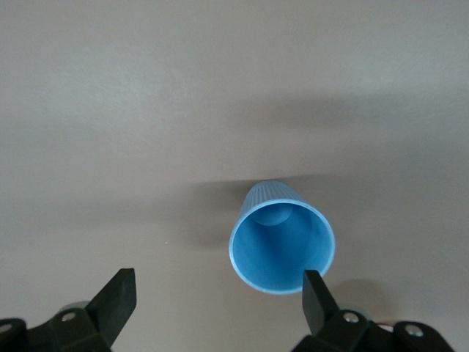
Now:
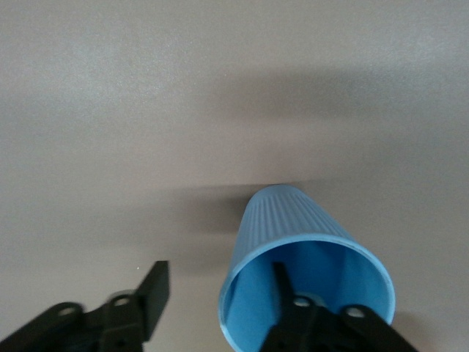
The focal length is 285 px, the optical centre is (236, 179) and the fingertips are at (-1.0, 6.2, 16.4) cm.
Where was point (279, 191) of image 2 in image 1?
[269, 183]
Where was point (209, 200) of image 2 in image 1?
[219, 191]
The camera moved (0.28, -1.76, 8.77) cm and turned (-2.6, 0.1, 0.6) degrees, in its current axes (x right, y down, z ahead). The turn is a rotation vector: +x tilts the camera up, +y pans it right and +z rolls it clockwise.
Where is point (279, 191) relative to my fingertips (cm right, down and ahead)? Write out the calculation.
In image 1: (269, 183)
Lens distortion: small
Corrected for the turn = (269, 183) rotated by (2.6, -0.1, -0.6) degrees = (268, 170)
Parallax in y = 170 - 191 = -21 px
Pixels from centre = 170 - 179 = -9 px
Depth = (focal length × move down - pixels from centre × move ahead) / parallax = (285 × (-1.76) - (-9) × 8.77) / (-21) = (-501.6 - (-78.93)) / (-21) = -422.67 / (-21) = 20.1 cm
Right of the camera = (x - centre x) × depth / focal length = (279 - 236) × 20.1 / 285 = 3.0 cm
Down from the camera = (y - centre y) × depth / focal length = (191 - 179) × 20.1 / 285 = 0.8 cm
From the fingertips = (right, down, depth) - fingertips = (3.0, 0.8, 20.1) - (-1.0, 6.2, 16.4) = (4.0, -5.4, 3.7) cm
Between the fingers? no
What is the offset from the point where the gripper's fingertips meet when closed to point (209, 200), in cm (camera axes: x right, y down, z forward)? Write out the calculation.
In image 1: (219, 191)
Lens distortion: small
Corrected for the turn = (219, 191) rotated by (2.6, -0.1, -0.6) degrees = (219, 178)
Parallax in y = 178 - 200 = -22 px
Pixels from centre = 178 - 179 = -1 px
Depth = (focal length × move down - pixels from centre × move ahead) / parallax = (285 × (-1.76) - (-1) × 8.77) / (-22) = (-501.6 - (-8.77)) / (-22) = -492.83 / (-22) = 22.4 cm
Right of the camera = (x - centre x) × depth / focal length = (209 - 236) × 22.4 / 285 = -2.1 cm
Down from the camera = (y - centre y) × depth / focal length = (200 - 179) × 22.4 / 285 = 1.7 cm
From the fingertips = (right, down, depth) - fingertips = (-2.1, 1.7, 22.4) - (-1.0, 6.2, 16.4) = (-1.1, -4.5, 6.0) cm
Between the fingers? no
